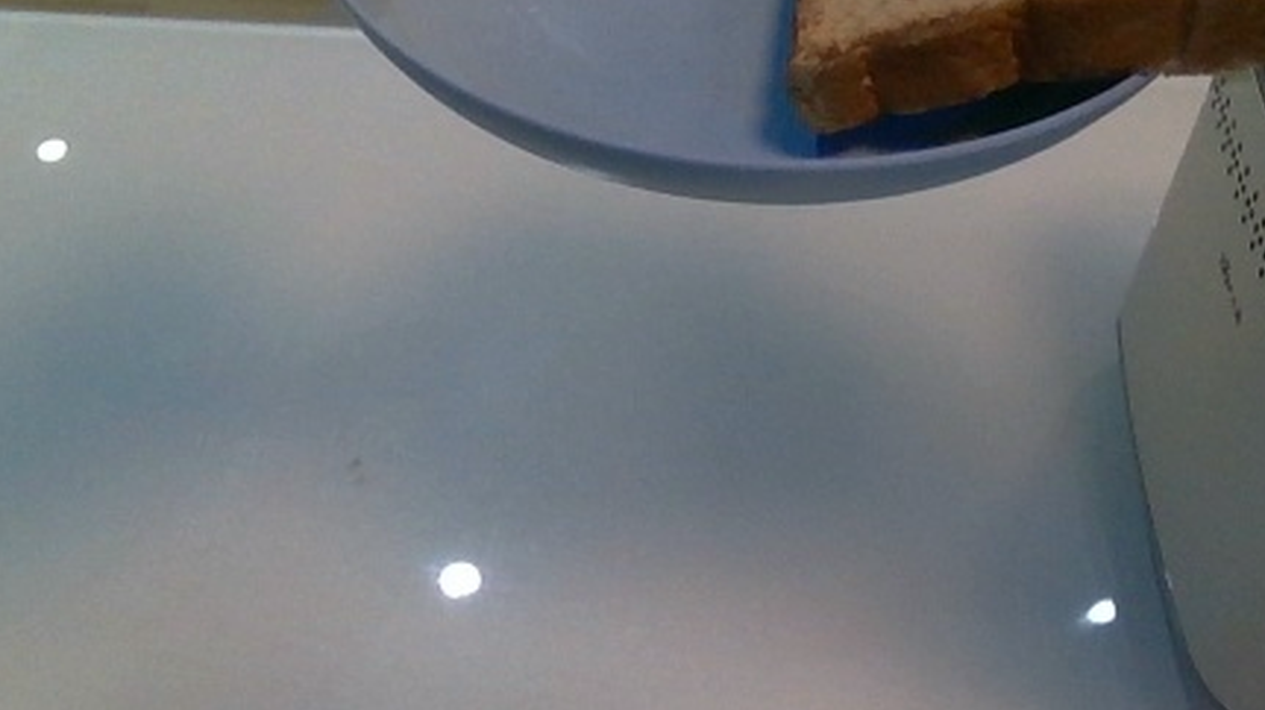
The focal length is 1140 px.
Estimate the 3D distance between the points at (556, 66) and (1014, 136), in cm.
10.3
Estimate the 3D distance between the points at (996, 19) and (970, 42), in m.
0.006
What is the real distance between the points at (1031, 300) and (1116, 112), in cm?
41.0
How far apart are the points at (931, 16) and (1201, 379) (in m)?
0.357
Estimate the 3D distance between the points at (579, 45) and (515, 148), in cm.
4.6
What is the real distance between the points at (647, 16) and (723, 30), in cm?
1.8
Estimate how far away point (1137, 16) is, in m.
0.199
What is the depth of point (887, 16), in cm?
21.2
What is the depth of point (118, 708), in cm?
46.6
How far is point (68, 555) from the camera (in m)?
0.524
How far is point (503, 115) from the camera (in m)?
0.207
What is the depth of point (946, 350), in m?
0.564
